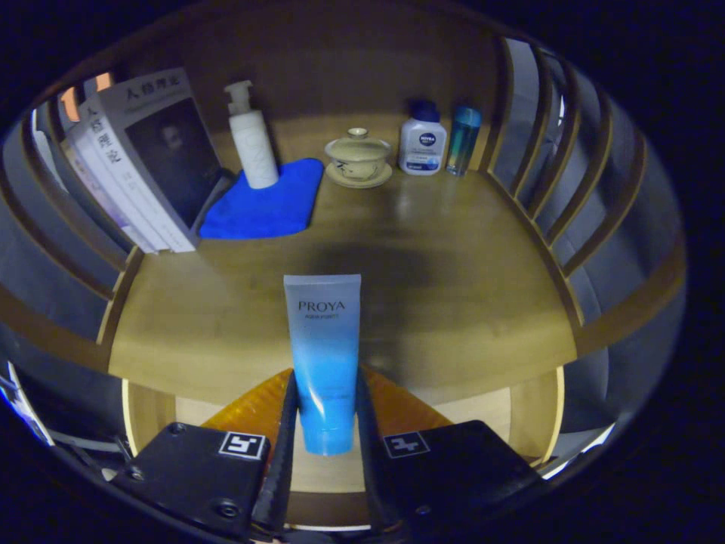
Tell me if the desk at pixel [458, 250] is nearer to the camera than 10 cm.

no

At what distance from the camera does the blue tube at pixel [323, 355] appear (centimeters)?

11.4

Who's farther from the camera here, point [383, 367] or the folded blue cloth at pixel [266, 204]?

folded blue cloth at pixel [266, 204]

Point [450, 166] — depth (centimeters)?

33.0

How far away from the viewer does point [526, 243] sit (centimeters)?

25.0

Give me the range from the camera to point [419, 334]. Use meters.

0.188

